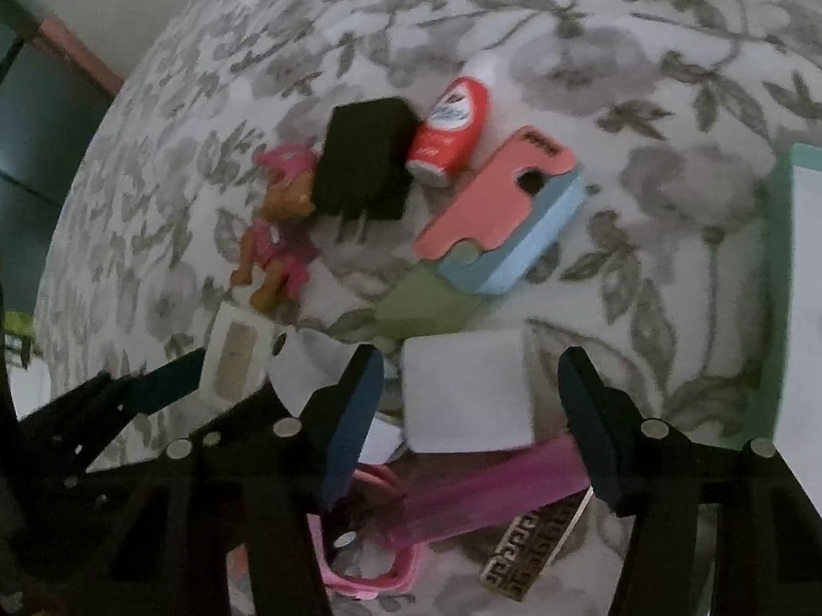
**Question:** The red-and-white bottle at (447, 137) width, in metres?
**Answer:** about 0.025 metres

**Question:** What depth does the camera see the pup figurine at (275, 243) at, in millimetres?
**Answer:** about 163 millimetres

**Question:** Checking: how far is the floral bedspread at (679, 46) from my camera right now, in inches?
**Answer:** about 6.3 inches

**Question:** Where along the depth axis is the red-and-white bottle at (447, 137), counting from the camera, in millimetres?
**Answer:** about 162 millimetres

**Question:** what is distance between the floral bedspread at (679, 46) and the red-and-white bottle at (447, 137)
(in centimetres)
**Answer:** about 13.2 centimetres

